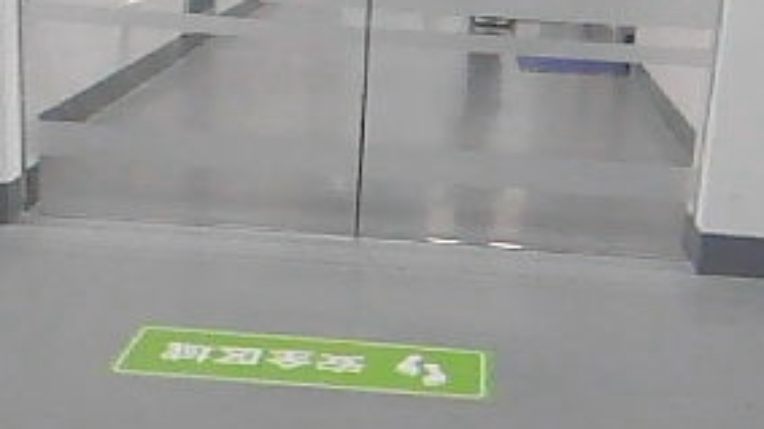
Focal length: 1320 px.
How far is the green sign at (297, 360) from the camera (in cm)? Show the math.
Real span ≈ 75.2 cm
Endpoints: (129, 348), (487, 375)
Apparent span = √((487 - 129)² + (375 - 348)²) = 359 px
Distance = focal length × real span / apparent span = 1320 × 75.2 / 359 = 276.5 cm
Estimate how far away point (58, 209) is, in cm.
370.7
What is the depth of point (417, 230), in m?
3.637
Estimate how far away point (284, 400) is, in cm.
256.5
